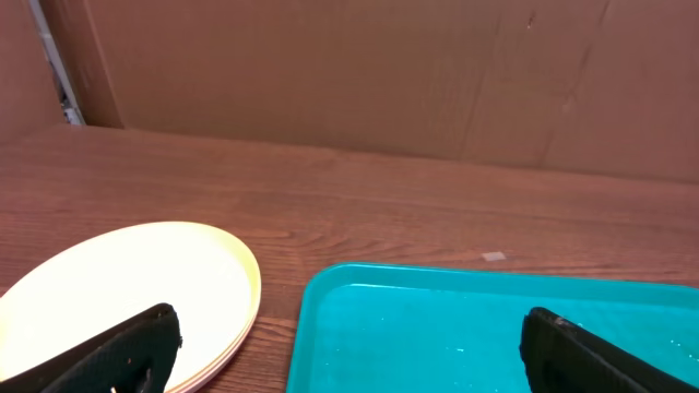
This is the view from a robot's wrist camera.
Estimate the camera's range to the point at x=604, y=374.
Roughly 2.6in.
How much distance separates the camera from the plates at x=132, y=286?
Roughly 12.1in.
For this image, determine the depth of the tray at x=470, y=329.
Roughly 11.9in.
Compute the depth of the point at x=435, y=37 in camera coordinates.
Roughly 20.3in.
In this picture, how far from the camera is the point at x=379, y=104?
Roughly 22.7in.
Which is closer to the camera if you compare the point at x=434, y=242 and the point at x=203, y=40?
The point at x=434, y=242.
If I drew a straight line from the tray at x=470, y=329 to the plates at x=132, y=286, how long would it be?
Roughly 11.6in.
